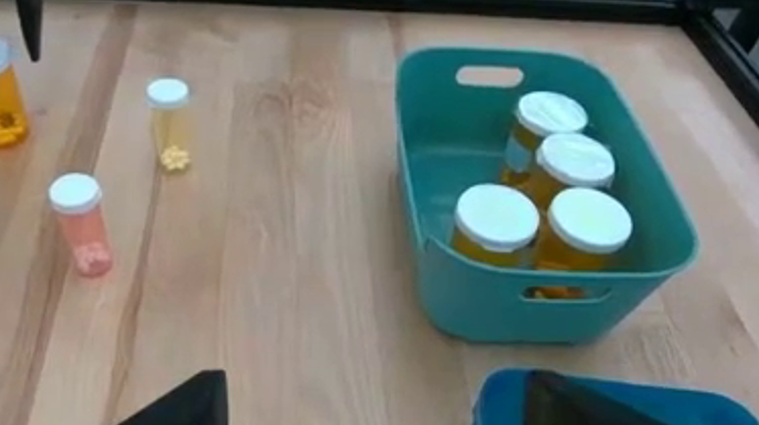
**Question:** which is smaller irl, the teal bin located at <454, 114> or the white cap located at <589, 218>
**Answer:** the white cap

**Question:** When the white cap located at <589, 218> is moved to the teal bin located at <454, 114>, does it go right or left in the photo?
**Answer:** left

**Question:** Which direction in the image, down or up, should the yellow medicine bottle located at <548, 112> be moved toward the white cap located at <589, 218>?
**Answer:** down

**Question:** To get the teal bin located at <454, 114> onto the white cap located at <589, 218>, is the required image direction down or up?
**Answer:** down

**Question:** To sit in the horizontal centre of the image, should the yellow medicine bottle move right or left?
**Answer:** left

